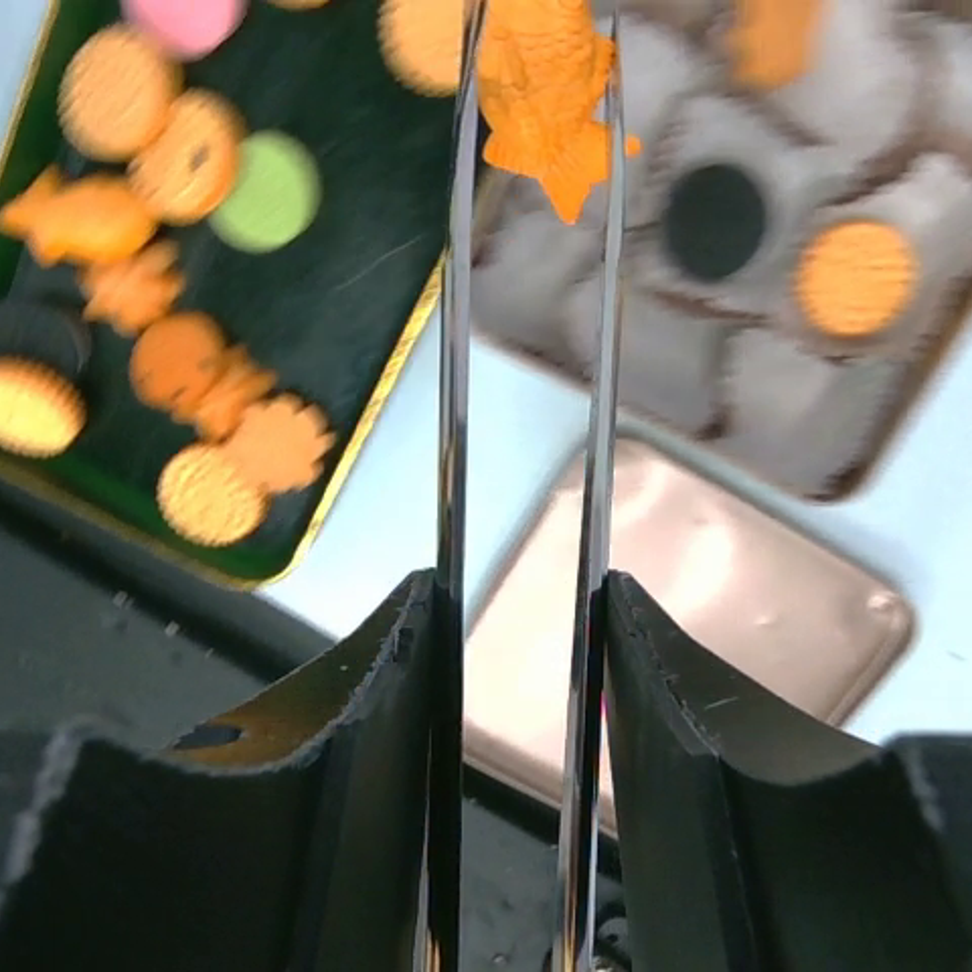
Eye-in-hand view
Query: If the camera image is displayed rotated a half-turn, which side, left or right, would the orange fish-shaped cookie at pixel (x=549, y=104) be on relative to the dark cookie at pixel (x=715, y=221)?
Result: Right
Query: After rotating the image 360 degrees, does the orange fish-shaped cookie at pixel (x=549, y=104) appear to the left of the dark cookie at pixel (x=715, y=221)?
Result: Yes
